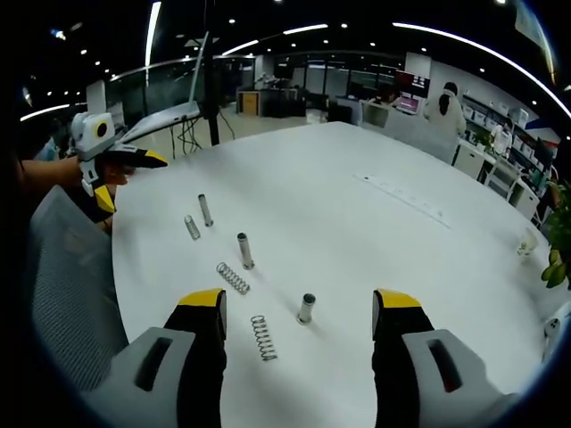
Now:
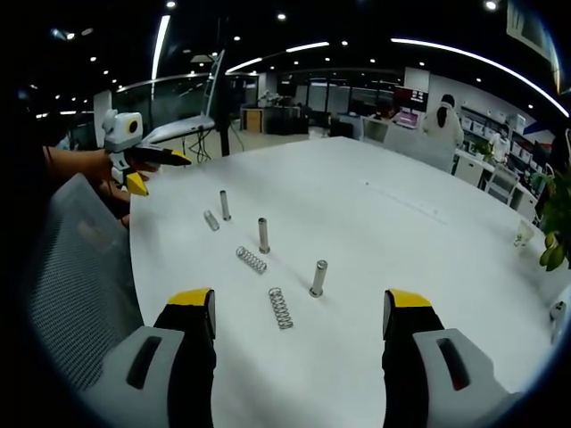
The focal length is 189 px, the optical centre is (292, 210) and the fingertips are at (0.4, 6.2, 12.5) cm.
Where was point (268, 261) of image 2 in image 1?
[252, 280]
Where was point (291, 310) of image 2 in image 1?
[275, 340]
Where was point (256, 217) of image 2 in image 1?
[236, 229]
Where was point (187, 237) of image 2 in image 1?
[167, 246]
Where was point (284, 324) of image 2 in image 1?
[268, 356]
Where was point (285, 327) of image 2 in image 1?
[269, 359]
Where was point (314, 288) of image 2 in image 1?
[301, 315]
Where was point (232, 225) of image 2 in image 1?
[214, 231]
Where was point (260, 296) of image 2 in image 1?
[243, 322]
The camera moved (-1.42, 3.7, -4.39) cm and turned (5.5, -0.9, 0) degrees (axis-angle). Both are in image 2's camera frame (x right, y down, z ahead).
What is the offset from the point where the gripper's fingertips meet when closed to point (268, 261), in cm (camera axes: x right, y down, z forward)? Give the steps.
In image 1: (252, 280)
Lens distortion: small
Corrected for the turn = (252, 280) rotated by (-5.5, 0.9, 0) degrees = (253, 301)
Disparity in y = 301 − 261 = 40 px
Pixels from centre = 301 − 210 = 91 px
Depth = (focal length × move down − pixels from centre × move ahead) ÷ disparity = (189 × 3.7 − 91 × (-4.39)) ÷ 40 = (699.3 − (-399.49)) ÷ 40 = 1098.79 ÷ 40 = 27.5 cm
Right of the camera ≈ -3.6 cm
Down from the camera ≈ 7.7 cm
Offset = (right, down, depth) − fingertips = (-3.6, 7.7, 27.5) − (0.4, 6.2, 12.5) = (-4.0, 1.5, 15.0) cm
Would the fingertips close on that exact spot? no
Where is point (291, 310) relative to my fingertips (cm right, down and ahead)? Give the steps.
In image 1: (275, 340)
Lens distortion: too large to triangulate
Estimated depth ≈ 19.9 cm
Right of the camera ≈ -0.2 cm
Down from the camera ≈ 11.7 cm
Offset = (right, down, depth) − fingertips = (-0.2, 11.7, 19.9) − (0.4, 6.2, 12.5) = (-0.6, 5.5, 7.4) cm
Would the fingertips close on that exact spot? no
